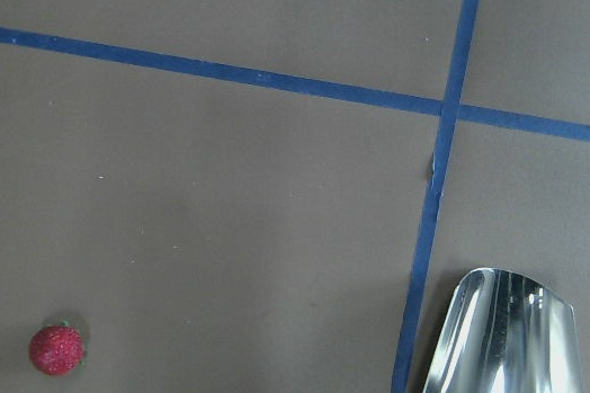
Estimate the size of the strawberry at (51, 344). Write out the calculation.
Real size: about 3.1 cm
Endpoints: (38, 331), (73, 366)
Apparent size = sqrt((73 - 38)^2 + (366 - 331)^2) = 49 px
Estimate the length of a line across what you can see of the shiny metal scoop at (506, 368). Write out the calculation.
Real size: about 9.0 cm
Endpoints: (430, 368), (579, 368)
Apparent size = 579 - 430 = 149 px
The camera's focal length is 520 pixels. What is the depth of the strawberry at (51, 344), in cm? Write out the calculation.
Distance from the camera = focal length * real size / apparent size = 520 * 3.1 / 49 = 32.9 cm
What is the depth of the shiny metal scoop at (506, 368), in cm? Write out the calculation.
Distance from the camera = focal length * real size / apparent size = 520 * 9.0 / 149 = 31.4 cm
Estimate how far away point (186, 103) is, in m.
0.337
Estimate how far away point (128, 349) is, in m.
0.341
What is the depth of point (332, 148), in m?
0.333
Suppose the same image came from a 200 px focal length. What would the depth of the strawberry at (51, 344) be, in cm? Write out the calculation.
Distance from the camera = focal length * real size / apparent size = 200 * 3.1 / 49 = 12.7 cm
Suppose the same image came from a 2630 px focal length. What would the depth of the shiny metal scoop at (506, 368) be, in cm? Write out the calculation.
Distance from the camera = focal length * real size / apparent size = 2630 * 9.0 / 149 = 158.9 cm
